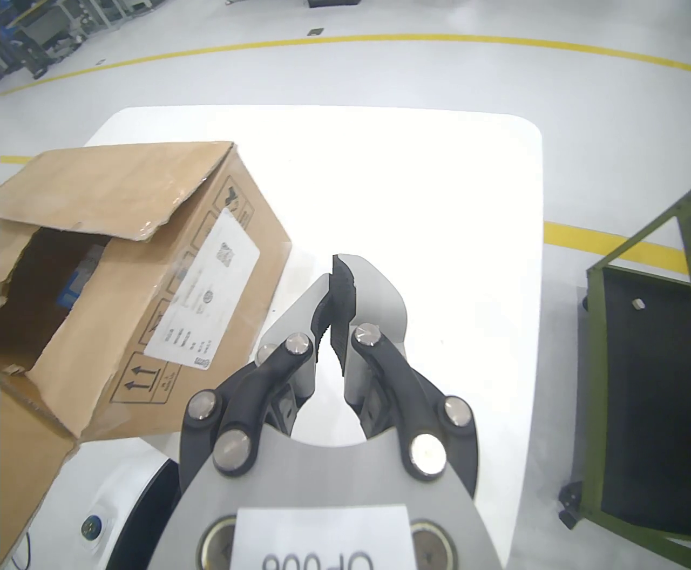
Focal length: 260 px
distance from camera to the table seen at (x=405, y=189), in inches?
14.4in
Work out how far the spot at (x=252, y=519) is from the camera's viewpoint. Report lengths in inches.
1.9in
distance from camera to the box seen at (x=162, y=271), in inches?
7.2in
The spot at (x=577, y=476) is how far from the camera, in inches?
24.1in
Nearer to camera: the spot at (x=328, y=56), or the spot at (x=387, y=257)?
The spot at (x=387, y=257)
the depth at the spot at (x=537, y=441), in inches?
26.3in
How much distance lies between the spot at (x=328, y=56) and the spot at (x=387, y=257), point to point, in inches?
81.9in
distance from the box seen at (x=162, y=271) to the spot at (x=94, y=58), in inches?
188.8in
